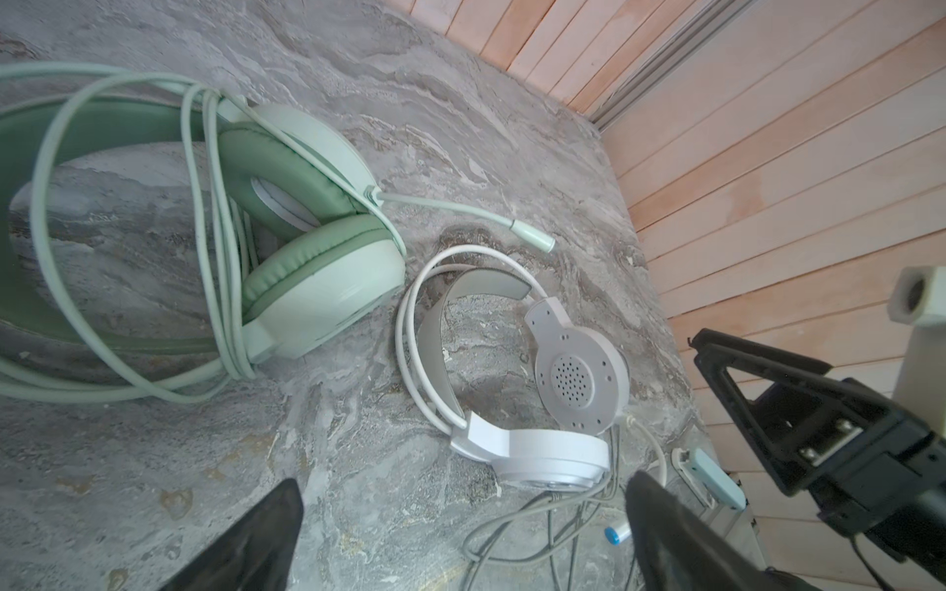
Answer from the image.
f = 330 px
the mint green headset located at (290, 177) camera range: 19 centimetres
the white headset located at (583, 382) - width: 20 centimetres
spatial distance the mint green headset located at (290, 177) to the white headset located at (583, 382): 28 centimetres
